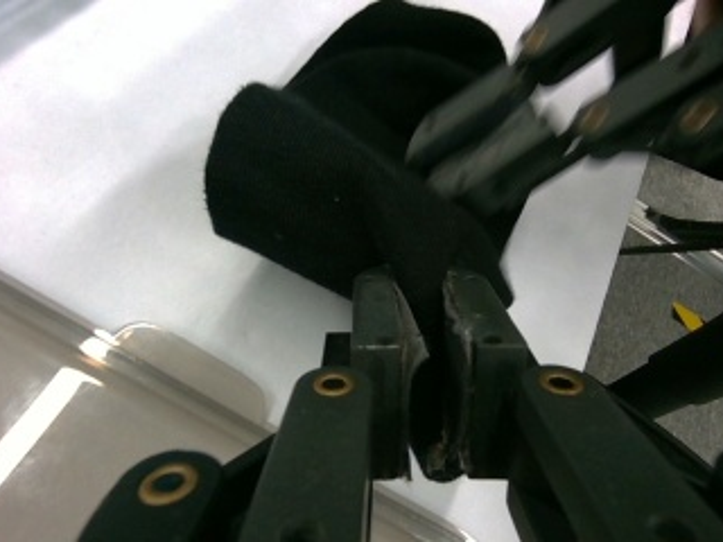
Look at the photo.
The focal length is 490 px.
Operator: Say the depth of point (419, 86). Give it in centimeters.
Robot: 15.3 centimeters.
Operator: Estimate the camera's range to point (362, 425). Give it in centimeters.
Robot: 6.1 centimeters.
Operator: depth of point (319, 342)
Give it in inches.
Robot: 5.8 inches.
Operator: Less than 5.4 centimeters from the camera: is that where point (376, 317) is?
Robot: No.
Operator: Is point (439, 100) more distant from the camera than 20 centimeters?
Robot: No.
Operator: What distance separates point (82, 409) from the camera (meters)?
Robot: 0.123 meters.
